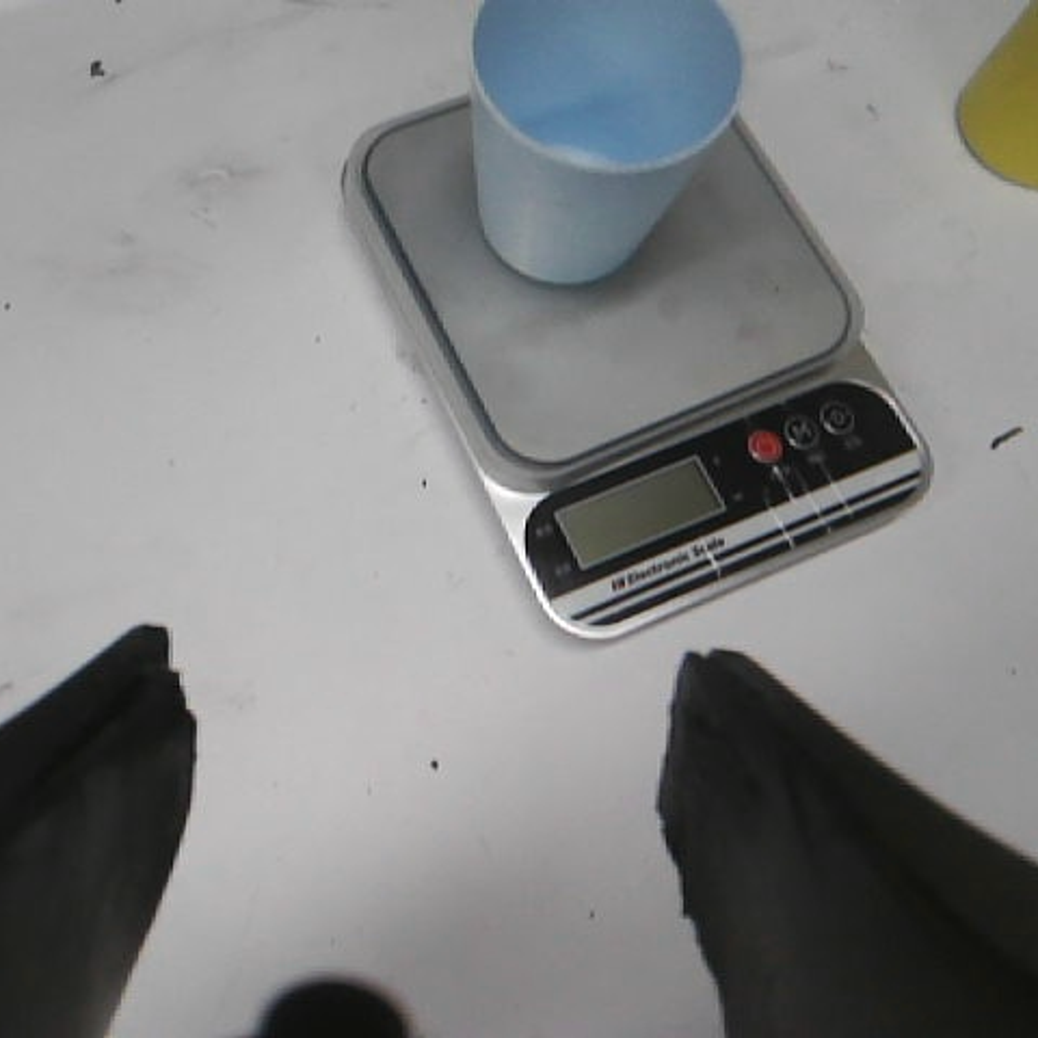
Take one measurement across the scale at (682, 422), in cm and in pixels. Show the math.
Real size ≈ 14.3 cm
Opposite edges: (451, 412), (814, 233)
Size in pixels = √((814 − 451)² + (412 − 233)²) = 405 px
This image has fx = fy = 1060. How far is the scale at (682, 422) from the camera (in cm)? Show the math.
Depth = focal length × real size / size in pixels = 1060 × 14.3 / 405 = 37.4 cm
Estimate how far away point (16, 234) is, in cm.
39.4
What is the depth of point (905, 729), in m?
0.350
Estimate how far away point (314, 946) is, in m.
0.316
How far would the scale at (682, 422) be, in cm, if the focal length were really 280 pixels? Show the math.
Depth = focal length × real size / size in pixels = 280 × 14.3 / 405 = 9.9 cm
